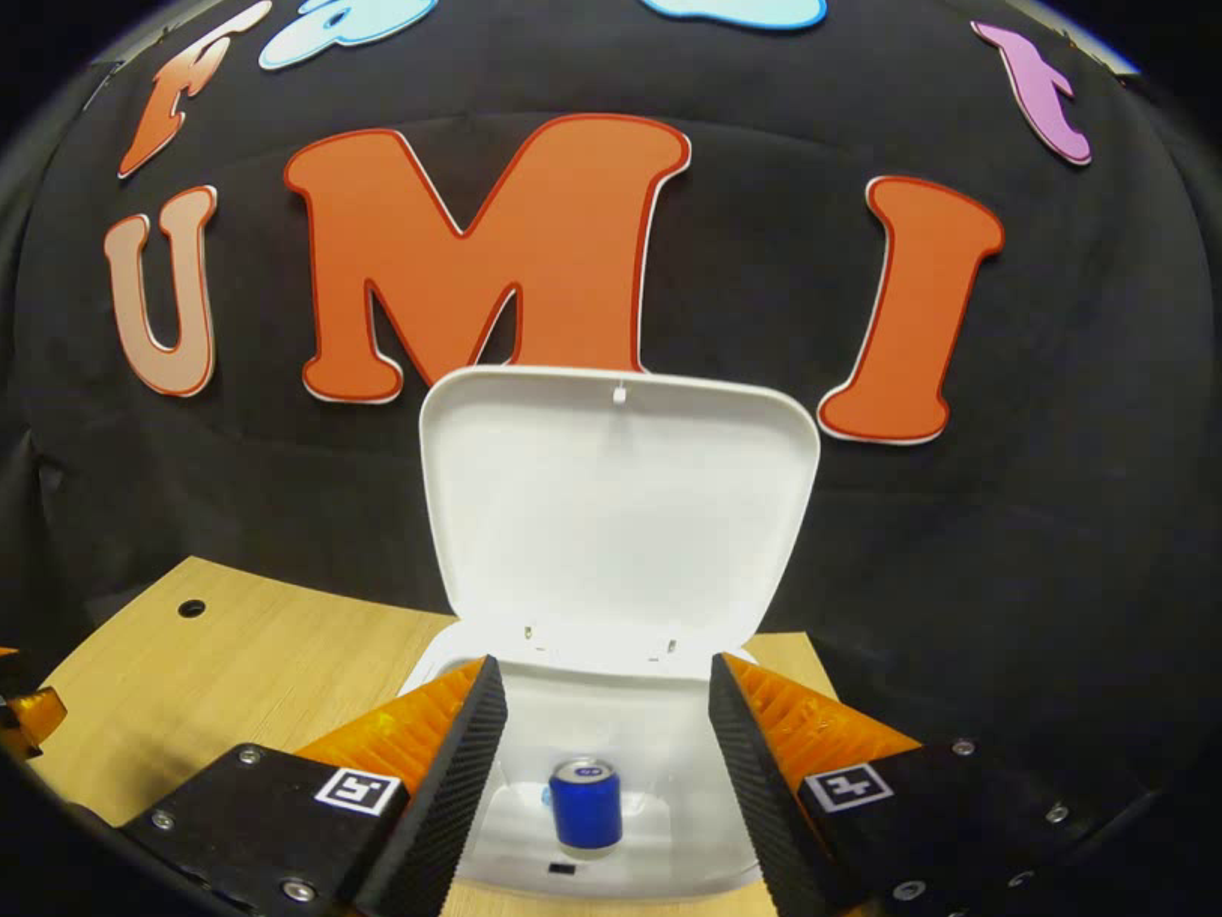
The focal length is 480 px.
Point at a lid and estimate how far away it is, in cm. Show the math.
Position in the image: (614, 480)
Opposite edges: (427, 500), (798, 525)
Size in the image = sqrt((798 - 427)^2 + (525 - 500)^2) = 372 px
Real size ≈ 16.8 cm
Distance = focal length * real size / size in the image = 480 * 16.8 / 372 = 21.7 cm
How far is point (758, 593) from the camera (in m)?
0.218
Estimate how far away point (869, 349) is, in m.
0.333
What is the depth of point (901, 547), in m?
0.446
